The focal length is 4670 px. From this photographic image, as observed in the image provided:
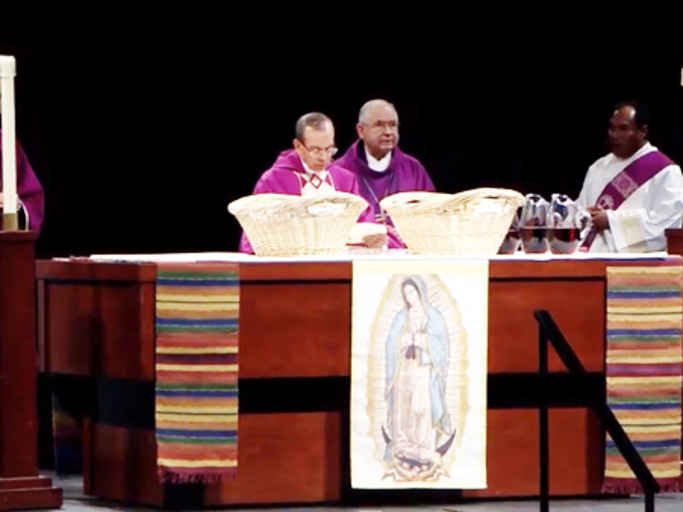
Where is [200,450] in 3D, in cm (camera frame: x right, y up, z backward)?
(-47, -65, -1568)

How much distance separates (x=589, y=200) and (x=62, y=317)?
13.1ft

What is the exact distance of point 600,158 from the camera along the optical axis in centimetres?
2102

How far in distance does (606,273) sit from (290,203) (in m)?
1.14

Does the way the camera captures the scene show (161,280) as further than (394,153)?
No

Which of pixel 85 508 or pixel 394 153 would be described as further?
pixel 394 153

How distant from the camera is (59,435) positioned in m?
17.3

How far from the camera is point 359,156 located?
65.9 ft

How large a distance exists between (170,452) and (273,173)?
2.83m

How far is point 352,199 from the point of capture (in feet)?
53.9

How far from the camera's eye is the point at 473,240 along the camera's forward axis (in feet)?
54.4

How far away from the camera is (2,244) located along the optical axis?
15908 millimetres

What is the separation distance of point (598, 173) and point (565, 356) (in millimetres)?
6565

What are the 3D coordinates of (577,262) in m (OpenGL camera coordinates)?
(0.83, -0.02, -16.44)

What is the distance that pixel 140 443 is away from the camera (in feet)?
52.9

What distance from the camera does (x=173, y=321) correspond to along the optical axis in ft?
51.4

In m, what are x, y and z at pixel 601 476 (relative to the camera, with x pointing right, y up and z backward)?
(0.93, -0.78, -16.61)

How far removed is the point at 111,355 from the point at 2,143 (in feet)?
2.80

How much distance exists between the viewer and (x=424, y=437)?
16142 mm

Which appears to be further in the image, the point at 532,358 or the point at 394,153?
the point at 394,153

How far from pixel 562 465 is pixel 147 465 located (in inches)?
59.7
